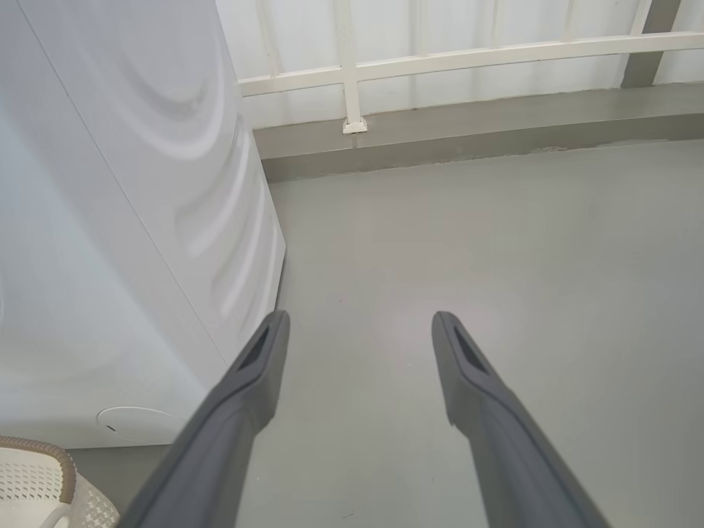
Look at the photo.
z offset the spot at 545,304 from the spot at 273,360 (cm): 53.6
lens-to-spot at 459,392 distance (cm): 8.3
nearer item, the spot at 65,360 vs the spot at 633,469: spot at 65,360
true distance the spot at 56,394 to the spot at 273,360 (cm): 43.7
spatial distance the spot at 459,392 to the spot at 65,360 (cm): 40.0
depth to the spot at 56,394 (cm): 37.4
